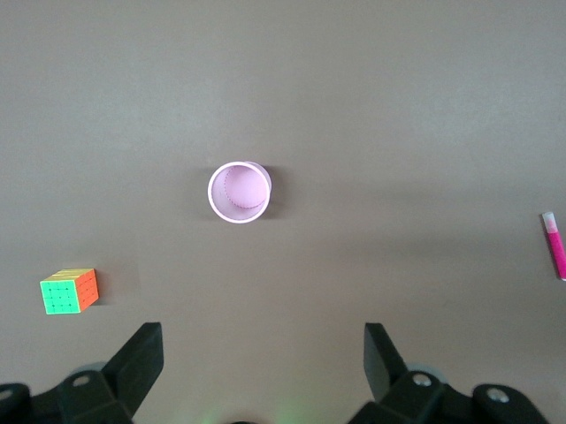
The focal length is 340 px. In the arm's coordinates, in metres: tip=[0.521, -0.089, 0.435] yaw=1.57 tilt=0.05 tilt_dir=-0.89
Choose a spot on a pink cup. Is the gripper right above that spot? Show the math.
Pink cup: at (240, 185)
Where the gripper would land: (289, 221)
Gap right in the picture ≈ -0.080 m
Gap up in the picture ≈ 0.066 m
Picture right, in the arm's axes = (cos(yaw), sin(yaw)) = (cos(1.57), sin(1.57)) = (0.001, 1.000)
Picture up, in the arm's axes = (-sin(yaw), cos(yaw)) = (-1.000, 0.001)
Move = gap right · picture right + gap up · picture up = -0.080 · (0.001, 1.000) + 0.066 · (-1.000, 0.001) = (-0.066, -0.080) m
New position = tip + move = (0.521, -0.089) + (-0.066, -0.080) = (0.455, -0.169) m
Length of the move = √((-0.066)² + (-0.080)²) = 0.104 m
Lined up (within 0.02 m)? 0.104 ≥ 0.02, so no
